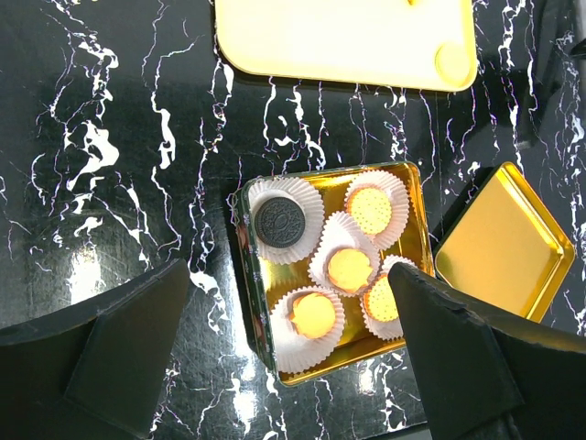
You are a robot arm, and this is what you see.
- To open up the sideways distance to the orange cookie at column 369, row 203, should the arm shift right or left as seen by the wrist camera?
- Left
- Would the left arm have the shorter reach to the yellow tray at column 507, row 254, if arms stood at the photo's left and right edges?
- No
